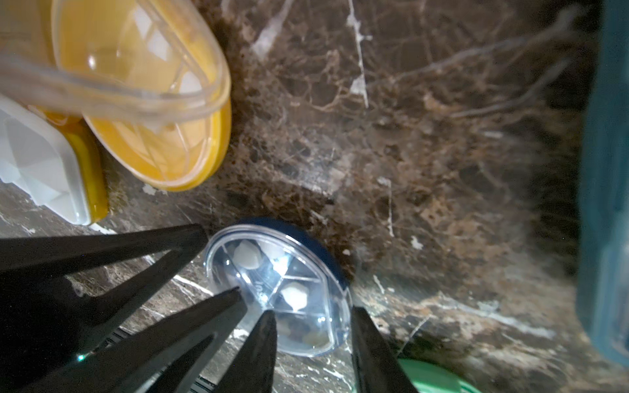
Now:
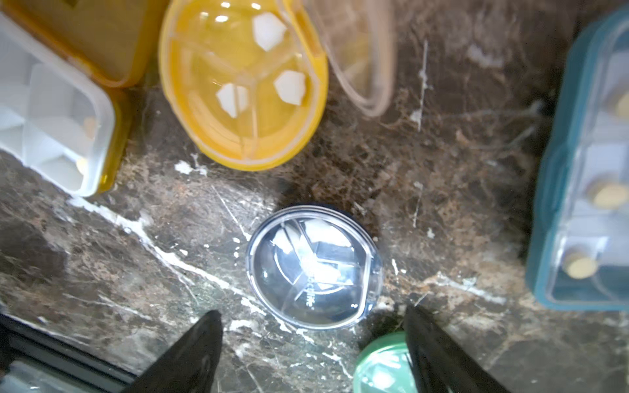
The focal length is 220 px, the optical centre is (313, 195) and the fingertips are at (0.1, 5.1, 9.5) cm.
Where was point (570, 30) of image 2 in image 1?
out of view
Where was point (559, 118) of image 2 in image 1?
[609, 39]
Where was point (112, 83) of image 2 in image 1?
[60, 122]
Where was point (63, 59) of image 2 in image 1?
[25, 108]
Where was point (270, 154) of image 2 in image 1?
[188, 172]
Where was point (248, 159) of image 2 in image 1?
[169, 180]
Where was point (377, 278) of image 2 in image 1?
[342, 304]
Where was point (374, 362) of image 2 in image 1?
out of view
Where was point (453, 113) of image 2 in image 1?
[412, 68]
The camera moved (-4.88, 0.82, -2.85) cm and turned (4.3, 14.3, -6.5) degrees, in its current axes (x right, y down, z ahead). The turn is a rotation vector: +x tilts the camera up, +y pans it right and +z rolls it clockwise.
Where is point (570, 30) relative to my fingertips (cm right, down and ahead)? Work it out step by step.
Match in image 1: out of view, so can't triangulate
Depth ≈ 8.5 cm
Right of the camera ≈ 10.0 cm
Down from the camera ≈ -6.0 cm
Offset = (right, down, depth) - fingertips = (10.0, -6.0, 8.5) - (0.1, 5.1, 9.5) = (9.9, -11.1, -1.0) cm
Between the fingers? no
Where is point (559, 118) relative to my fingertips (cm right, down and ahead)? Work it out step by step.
Match in image 1: (609, 39)
Lens distortion: small
With the camera's turn undone = (609, 39) rotated by (-4.3, -14.3, 6.5) degrees = (495, 117)
Disparity in x = 495 - 559 = -64 px
Pixels from centre = 495 - 313 = 182 px
Depth = (focal length * move right - pixels from centre * move ahead) / disparity = (220 * (-4.88) - 182 * (-2.85)) / (-64) = (-1073.6 - (-518.7)) / (-64) = -554.9 / (-64) = 8.7 cm
Right of the camera ≈ 9.8 cm
Down from the camera ≈ -2.8 cm
Offset = (right, down, depth) - fingertips = (9.8, -2.8, 8.7) - (0.1, 5.1, 9.5) = (9.7, -7.9, -0.8) cm
Between the fingers? no
